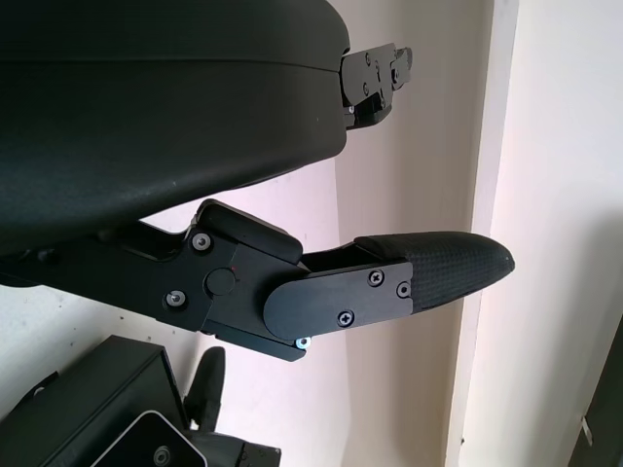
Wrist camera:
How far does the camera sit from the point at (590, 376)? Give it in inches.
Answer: About 21.4 in.
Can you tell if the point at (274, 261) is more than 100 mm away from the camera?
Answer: No.
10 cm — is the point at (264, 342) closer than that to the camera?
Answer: Yes.
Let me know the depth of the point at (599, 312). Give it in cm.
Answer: About 49.7 cm.
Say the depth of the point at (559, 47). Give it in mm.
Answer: About 383 mm.
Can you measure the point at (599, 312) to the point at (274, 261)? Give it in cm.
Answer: About 57.5 cm.
